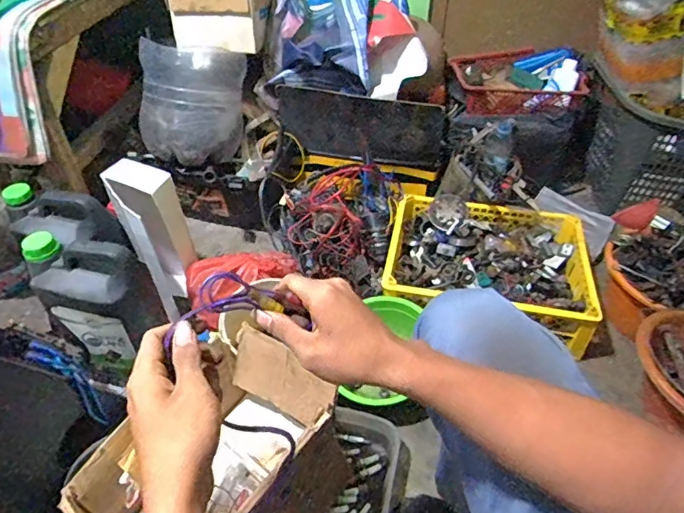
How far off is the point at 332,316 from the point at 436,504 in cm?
54.2

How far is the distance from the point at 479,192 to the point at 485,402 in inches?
33.97

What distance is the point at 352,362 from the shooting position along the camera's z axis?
0.419m

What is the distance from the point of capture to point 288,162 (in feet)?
4.262

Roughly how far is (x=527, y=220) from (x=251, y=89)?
30.12 inches

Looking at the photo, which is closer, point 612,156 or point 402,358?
point 402,358

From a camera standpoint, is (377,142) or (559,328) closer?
(559,328)

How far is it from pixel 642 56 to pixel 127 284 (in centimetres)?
128.0

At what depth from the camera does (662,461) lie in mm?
373

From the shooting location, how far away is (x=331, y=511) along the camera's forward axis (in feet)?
2.723

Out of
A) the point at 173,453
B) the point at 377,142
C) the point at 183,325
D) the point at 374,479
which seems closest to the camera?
the point at 173,453

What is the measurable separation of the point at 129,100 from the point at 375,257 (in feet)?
2.294

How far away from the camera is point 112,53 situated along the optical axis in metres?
1.088

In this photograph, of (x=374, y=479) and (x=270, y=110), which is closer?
(x=374, y=479)

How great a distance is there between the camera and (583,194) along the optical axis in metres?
1.471

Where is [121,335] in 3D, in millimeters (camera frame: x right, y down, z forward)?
(-384, 134, 877)

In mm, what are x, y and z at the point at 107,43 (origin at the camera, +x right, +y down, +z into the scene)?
(-526, -481, 1068)

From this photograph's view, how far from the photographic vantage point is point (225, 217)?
1.297 meters

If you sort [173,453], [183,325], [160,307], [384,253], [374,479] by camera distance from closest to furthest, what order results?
[173,453] < [183,325] < [374,479] < [160,307] < [384,253]

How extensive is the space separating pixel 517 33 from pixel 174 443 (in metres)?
1.526

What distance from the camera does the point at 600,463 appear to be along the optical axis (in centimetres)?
38.6

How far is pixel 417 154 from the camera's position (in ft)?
4.157

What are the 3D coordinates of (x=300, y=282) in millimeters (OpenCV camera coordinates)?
(-37, 22, 442)
